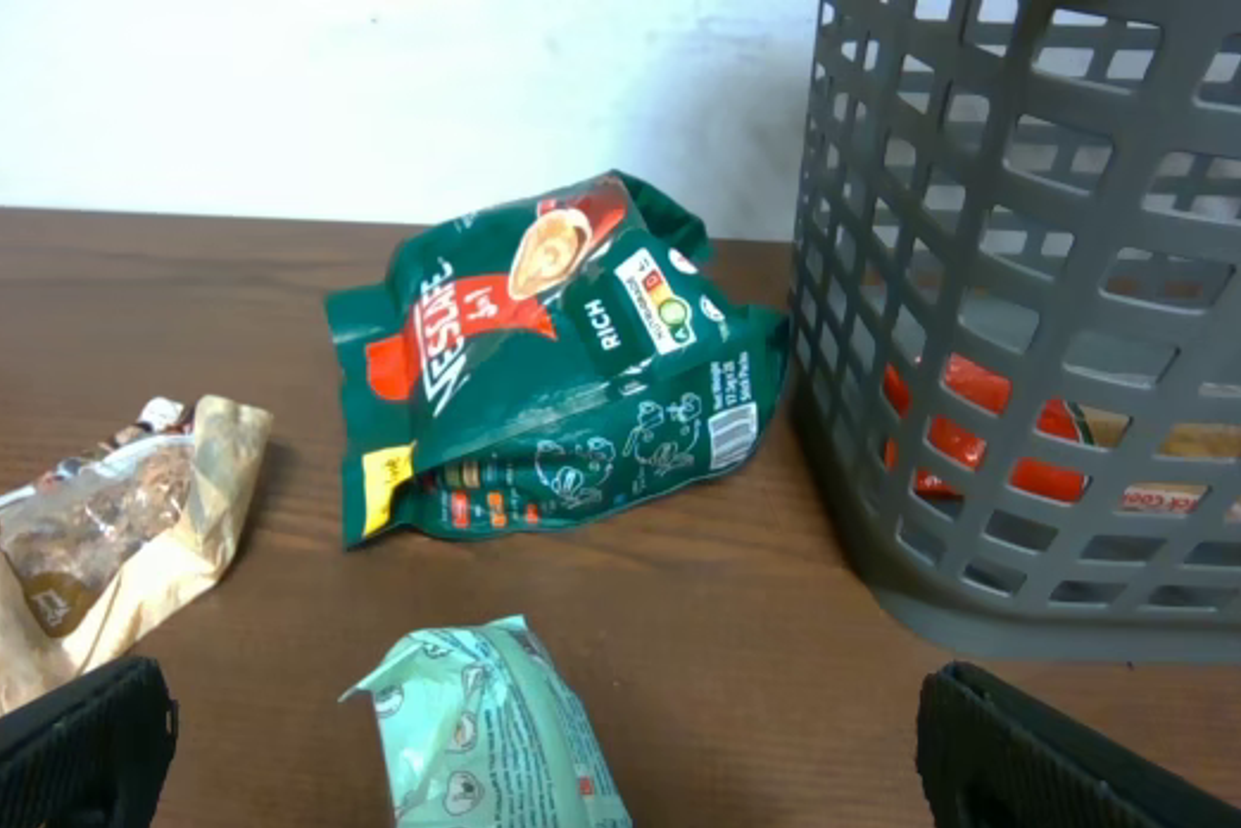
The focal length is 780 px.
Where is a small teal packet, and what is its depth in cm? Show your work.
Location: (493, 738)
Edge pixels: (389, 781), (590, 723)
Size in pixels = √((590 − 389)² + (781 − 723)²) = 209 px
Real size ≈ 6.1 cm
Depth = focal length × real size / size in pixels = 780 × 6.1 / 209 = 22.8 cm
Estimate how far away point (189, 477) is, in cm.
31.0
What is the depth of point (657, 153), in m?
0.57
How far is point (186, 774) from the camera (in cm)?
24.8
